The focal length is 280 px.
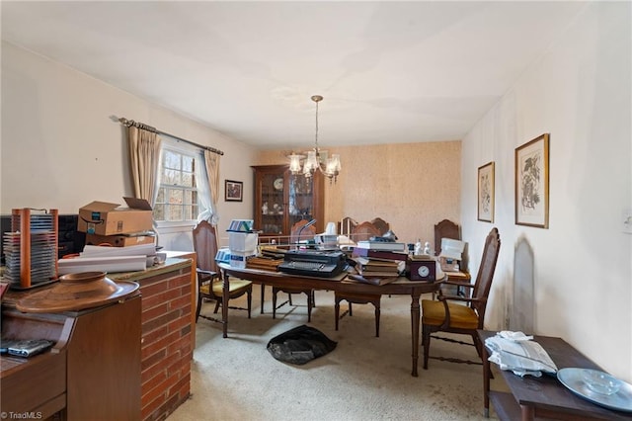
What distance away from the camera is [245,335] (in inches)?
110

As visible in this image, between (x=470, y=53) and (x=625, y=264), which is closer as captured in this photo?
(x=625, y=264)

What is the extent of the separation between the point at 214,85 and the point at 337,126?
5.76ft

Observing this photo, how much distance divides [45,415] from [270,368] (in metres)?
1.60

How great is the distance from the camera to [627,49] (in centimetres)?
128

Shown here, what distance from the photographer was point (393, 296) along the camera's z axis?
4.13 meters

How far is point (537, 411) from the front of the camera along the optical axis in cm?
114

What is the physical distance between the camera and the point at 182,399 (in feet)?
5.94

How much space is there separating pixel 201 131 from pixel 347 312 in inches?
122

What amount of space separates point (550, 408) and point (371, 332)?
192cm

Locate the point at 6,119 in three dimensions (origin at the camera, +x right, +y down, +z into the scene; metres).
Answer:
(-2.14, -0.63, 1.94)

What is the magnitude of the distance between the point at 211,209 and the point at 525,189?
366cm

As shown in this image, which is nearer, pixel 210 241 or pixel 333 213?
pixel 210 241

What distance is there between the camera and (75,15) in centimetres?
168

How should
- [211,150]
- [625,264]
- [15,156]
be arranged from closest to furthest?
[625,264], [15,156], [211,150]

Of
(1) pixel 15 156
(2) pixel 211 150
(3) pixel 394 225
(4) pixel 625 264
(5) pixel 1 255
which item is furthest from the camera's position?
(3) pixel 394 225

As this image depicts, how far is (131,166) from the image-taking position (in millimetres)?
2871

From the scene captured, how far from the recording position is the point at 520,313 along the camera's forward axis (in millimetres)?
2273

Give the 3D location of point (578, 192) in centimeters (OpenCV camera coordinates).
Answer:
(149, -10, 159)

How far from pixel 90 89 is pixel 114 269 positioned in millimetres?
1940

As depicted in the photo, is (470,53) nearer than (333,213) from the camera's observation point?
Yes

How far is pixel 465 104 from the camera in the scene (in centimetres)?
301

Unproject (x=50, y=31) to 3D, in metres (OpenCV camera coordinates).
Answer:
(-1.73, -1.17, 1.83)
